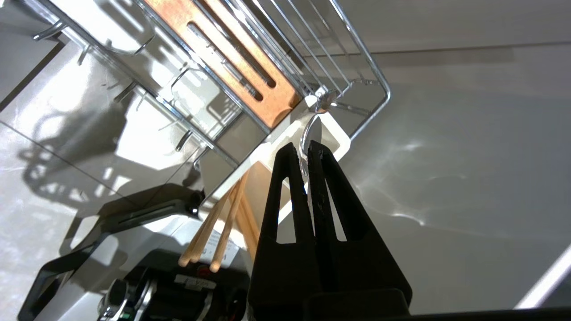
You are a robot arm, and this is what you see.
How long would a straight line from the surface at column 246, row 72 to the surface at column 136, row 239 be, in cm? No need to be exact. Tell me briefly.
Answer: Looks like 51 cm.
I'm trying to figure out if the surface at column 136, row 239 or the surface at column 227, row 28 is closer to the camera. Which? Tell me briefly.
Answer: Should be the surface at column 227, row 28.
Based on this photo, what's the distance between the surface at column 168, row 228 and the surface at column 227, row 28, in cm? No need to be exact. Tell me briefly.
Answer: That's roughly 50 cm.
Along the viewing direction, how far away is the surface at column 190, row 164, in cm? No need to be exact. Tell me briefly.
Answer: Approximately 90 cm.
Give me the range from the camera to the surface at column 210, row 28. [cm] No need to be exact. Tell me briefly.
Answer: I'd estimate 22 cm.
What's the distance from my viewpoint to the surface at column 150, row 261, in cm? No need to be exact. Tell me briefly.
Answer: Depth: 62 cm.
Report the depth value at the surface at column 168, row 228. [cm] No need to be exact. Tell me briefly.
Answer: 62 cm.
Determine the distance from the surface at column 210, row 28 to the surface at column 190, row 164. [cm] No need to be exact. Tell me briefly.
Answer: 73 cm or so.
